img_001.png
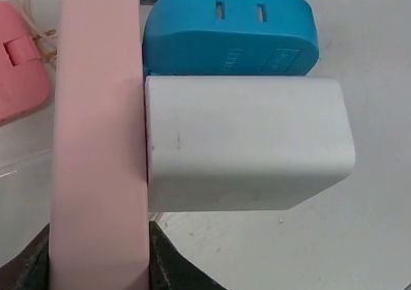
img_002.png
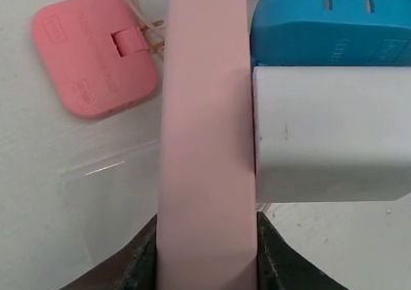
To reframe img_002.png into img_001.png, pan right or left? right
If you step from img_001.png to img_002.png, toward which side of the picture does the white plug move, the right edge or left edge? right edge
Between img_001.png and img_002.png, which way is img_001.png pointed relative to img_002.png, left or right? right
